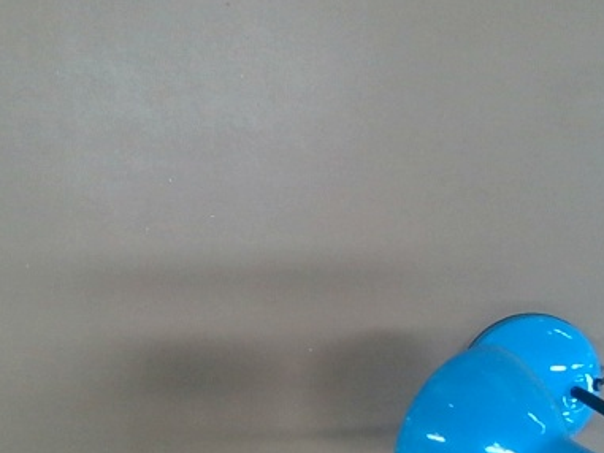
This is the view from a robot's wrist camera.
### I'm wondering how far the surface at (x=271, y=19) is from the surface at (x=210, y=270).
22.4cm.

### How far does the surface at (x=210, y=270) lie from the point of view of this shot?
54.8cm.

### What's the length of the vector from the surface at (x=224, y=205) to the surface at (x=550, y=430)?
31.6cm.

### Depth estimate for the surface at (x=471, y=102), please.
57.1cm.

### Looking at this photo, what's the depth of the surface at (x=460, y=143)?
57.3cm.

